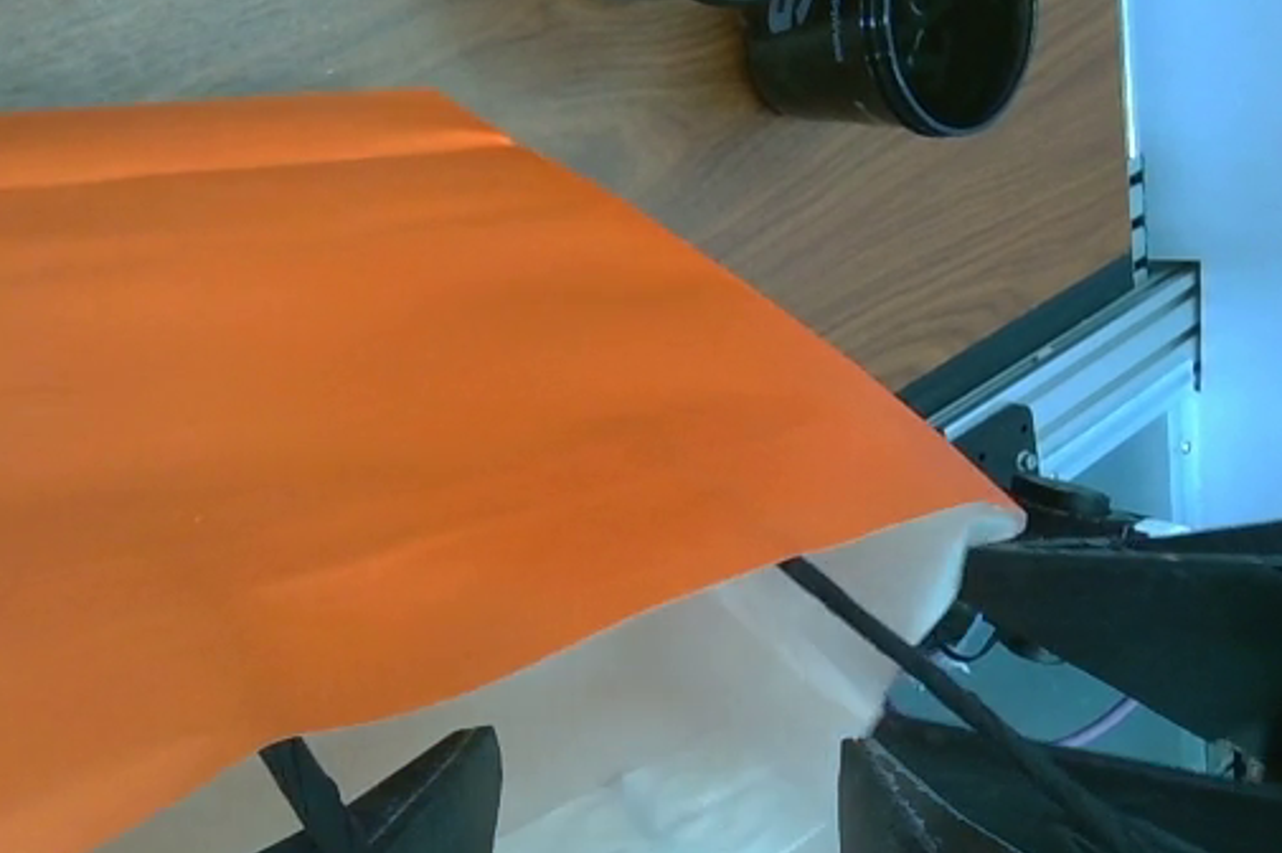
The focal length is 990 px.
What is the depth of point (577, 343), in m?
0.233
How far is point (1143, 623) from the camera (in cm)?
19.6
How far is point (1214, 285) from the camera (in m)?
0.701
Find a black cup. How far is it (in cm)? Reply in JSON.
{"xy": [841, 31], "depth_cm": 38.6}
